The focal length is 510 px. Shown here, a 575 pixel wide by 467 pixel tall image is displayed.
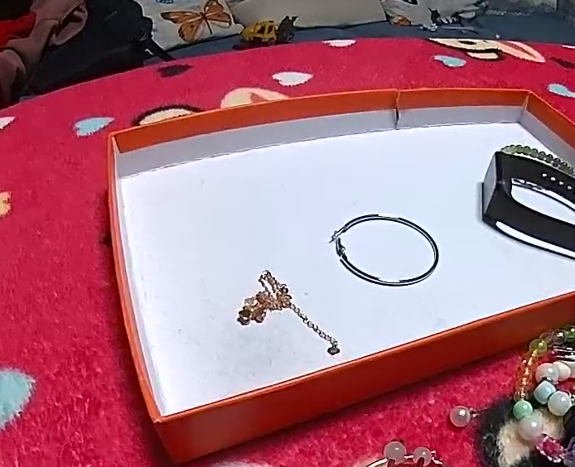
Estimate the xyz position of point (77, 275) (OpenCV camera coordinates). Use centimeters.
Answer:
(-10.7, 1.5, 24.3)

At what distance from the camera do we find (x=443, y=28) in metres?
1.723

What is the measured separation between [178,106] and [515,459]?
336mm

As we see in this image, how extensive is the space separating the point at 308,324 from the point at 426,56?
36.4 cm

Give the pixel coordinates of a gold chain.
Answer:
[263, 304]

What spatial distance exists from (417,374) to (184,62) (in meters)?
0.387

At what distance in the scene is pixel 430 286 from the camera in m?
0.226

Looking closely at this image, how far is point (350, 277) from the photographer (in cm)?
23.0

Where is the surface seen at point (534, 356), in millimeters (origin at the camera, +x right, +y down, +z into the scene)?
(104, 50, 192)

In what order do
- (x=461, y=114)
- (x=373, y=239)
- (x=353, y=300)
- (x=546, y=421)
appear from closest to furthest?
1. (x=546, y=421)
2. (x=353, y=300)
3. (x=373, y=239)
4. (x=461, y=114)

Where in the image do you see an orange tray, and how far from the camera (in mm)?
(281,421), 166 mm

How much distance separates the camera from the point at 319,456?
16.5cm

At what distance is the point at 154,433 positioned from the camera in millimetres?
175

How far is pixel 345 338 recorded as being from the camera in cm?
20.3

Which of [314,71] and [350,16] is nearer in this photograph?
[314,71]

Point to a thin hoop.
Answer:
(388, 248)

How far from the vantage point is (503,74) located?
455mm

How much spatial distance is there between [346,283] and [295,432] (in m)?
0.077

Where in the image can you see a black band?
(558,214)

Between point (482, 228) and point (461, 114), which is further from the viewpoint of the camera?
point (461, 114)

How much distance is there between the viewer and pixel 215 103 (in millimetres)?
386
